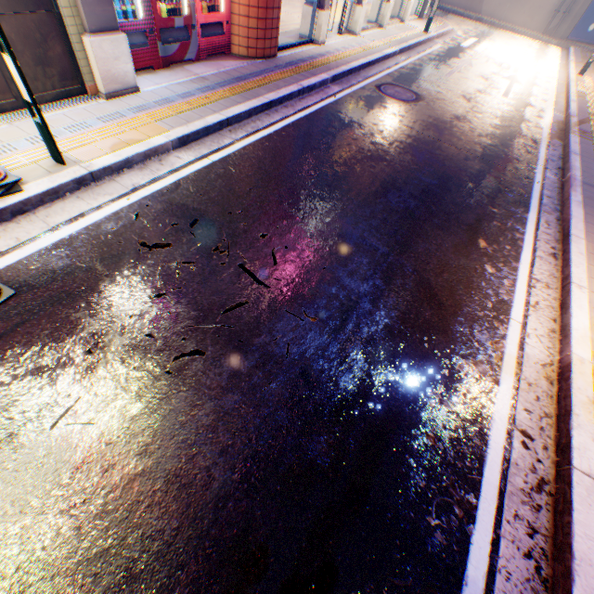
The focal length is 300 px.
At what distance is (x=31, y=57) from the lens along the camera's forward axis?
4.32 meters

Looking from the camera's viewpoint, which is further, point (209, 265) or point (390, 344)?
point (209, 265)

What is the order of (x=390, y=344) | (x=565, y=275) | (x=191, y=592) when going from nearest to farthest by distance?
(x=191, y=592)
(x=390, y=344)
(x=565, y=275)

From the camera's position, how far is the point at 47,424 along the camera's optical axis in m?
2.35

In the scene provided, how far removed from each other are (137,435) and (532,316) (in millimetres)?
4741

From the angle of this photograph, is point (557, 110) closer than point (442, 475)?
No

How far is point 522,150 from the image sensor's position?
7527 mm

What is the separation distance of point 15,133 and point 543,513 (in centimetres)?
760

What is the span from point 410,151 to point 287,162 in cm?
296

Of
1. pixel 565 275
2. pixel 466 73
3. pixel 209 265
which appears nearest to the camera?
pixel 209 265

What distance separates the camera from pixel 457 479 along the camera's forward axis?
2.58 m

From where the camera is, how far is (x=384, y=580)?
6.90 ft

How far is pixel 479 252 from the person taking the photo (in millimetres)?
4625

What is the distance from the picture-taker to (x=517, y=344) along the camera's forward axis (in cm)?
362

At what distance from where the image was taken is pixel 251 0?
6930 millimetres

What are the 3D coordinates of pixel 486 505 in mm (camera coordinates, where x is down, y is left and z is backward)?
(1751, -1595, -2496)

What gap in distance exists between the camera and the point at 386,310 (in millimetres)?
3619

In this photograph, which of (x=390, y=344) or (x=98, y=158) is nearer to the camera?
(x=390, y=344)

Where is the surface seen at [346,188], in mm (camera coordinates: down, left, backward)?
(-1872, -859, -5141)

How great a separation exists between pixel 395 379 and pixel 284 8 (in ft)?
53.0

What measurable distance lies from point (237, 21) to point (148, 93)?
3464 millimetres

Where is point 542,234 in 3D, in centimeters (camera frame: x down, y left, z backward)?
(-110, -432, -523)

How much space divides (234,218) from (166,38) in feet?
16.5
